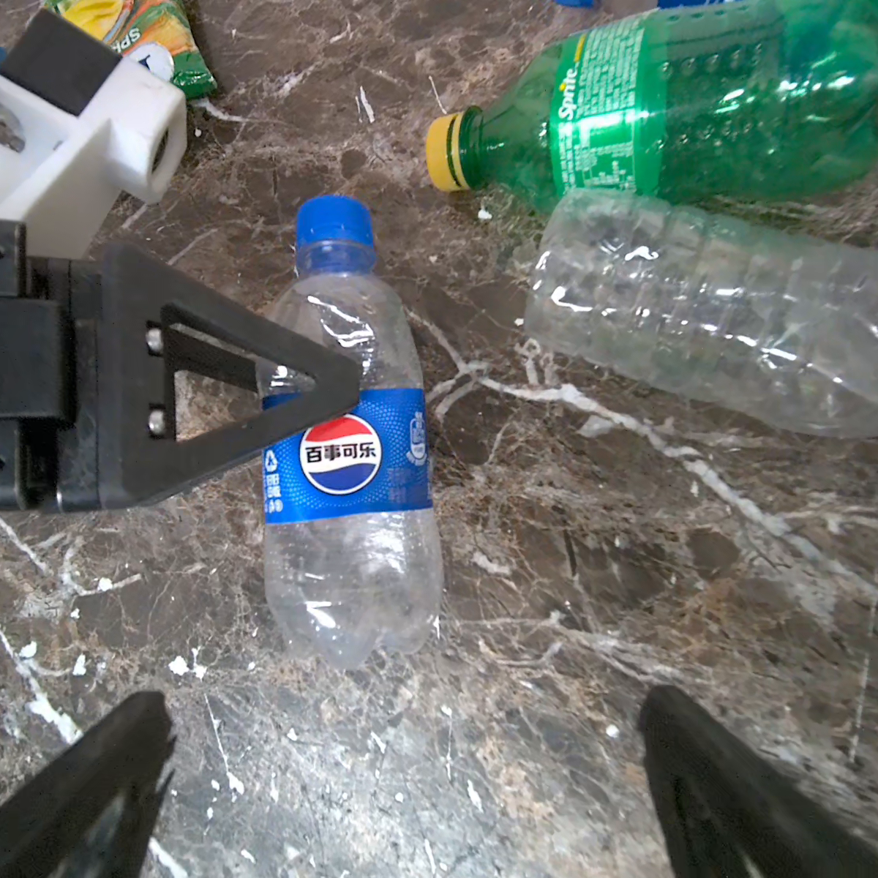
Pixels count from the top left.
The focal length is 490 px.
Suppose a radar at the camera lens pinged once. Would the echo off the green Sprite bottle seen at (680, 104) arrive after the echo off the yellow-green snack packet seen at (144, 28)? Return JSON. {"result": "no"}
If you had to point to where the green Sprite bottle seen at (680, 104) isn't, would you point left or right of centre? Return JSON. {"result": "left"}
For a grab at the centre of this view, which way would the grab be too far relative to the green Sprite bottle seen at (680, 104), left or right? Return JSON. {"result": "left"}
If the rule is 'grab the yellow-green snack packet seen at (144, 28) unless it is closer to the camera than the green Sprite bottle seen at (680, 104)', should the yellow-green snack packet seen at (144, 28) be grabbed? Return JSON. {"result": "yes"}
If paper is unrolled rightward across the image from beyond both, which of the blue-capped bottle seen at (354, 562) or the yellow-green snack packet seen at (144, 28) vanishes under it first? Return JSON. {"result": "the yellow-green snack packet"}
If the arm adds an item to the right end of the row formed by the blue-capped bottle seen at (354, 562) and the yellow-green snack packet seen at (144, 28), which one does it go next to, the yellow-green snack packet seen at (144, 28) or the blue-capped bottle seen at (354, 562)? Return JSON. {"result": "the blue-capped bottle"}
